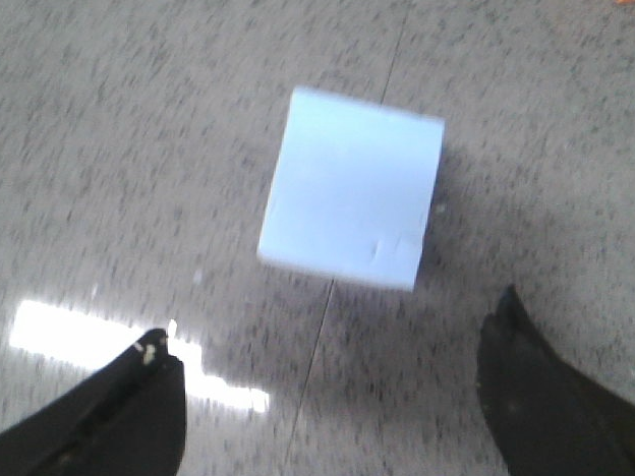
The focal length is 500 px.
how far is it pixel (464, 190) to pixel (112, 279)
Use cm. 17
What depth would a depth sensor at the camera report for pixel (464, 190)? Use cm. 25
So how far is pixel (450, 226) from pixel (249, 92)? Use cm. 12
Pixel (450, 226) is how far from the camera? Use cm. 25
Find the distance between pixel (474, 287) and the camera. Use cm. 24
how far away is pixel (474, 287) from pixel (104, 250)
Use cm. 18
Camera distance of pixel (104, 250)? Use cm. 24
I want to know how far pixel (478, 286) is from the camera. Use cm. 24
